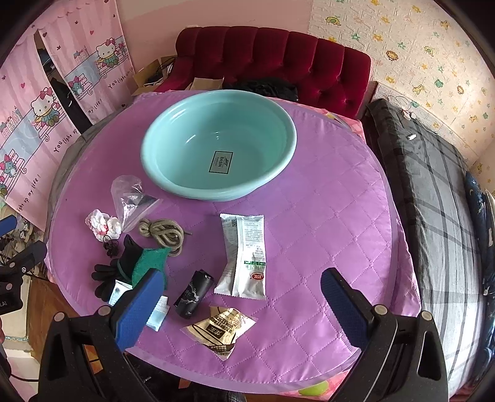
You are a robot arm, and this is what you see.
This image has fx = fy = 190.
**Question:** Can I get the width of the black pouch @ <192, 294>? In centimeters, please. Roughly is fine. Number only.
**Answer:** 3

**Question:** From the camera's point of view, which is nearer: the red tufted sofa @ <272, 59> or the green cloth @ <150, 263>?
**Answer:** green cloth

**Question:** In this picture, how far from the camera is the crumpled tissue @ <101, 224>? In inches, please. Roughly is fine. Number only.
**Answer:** 11

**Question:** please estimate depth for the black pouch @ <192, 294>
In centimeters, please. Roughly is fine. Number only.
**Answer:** 26

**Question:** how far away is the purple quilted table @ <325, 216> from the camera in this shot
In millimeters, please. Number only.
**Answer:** 321

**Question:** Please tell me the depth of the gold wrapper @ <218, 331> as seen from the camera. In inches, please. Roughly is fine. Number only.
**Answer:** 9

